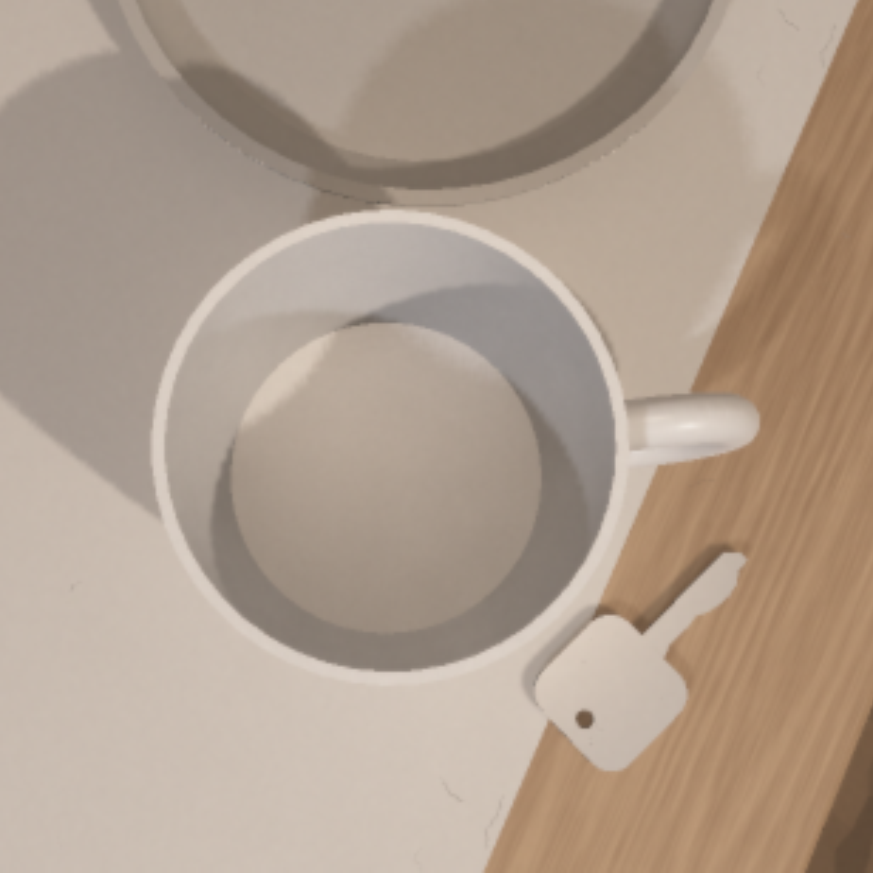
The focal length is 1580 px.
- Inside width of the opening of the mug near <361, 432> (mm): 81
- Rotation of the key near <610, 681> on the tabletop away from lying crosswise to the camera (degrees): 44
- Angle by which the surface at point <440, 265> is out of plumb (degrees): 4
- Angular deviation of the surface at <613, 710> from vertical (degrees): 90
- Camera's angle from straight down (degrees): 7
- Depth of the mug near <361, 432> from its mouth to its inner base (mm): 66
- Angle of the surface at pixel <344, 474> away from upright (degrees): 90
